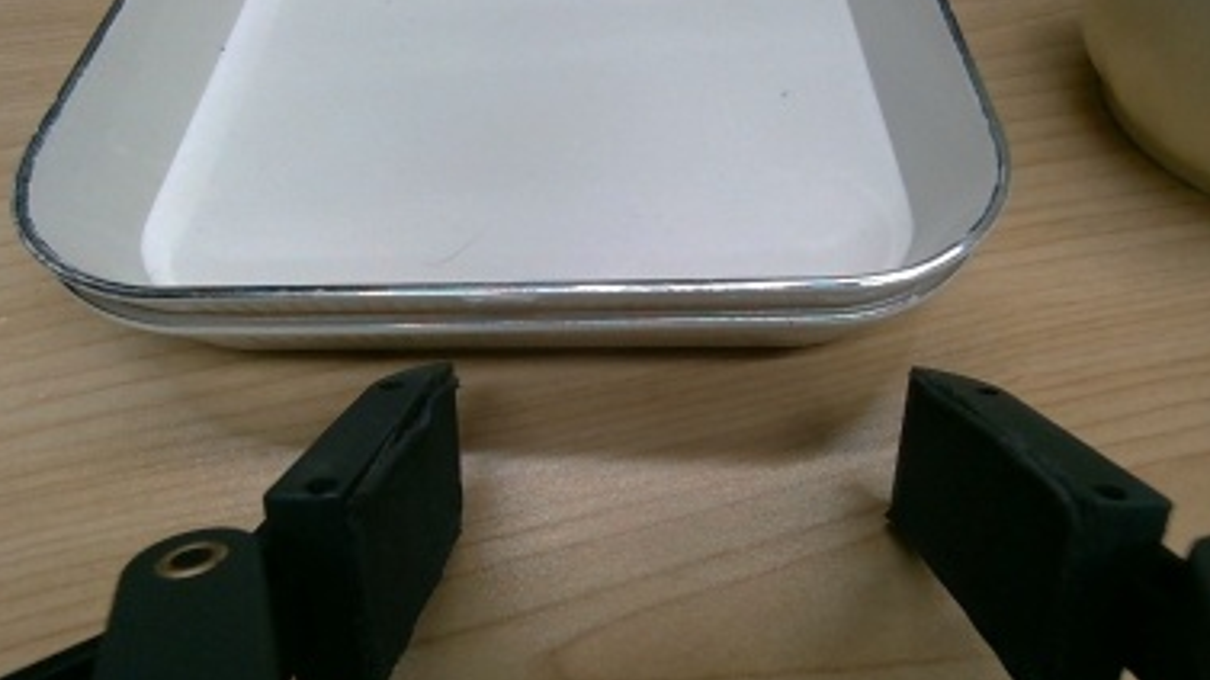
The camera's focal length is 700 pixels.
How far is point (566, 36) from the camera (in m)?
0.154
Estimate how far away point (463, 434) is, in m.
0.111
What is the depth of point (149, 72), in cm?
13.3
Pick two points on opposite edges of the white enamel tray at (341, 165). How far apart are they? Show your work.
True span: about 15.0 cm
Edges: (24, 166), (1006, 166)
Apparent span = 1006 - 24 = 982 px
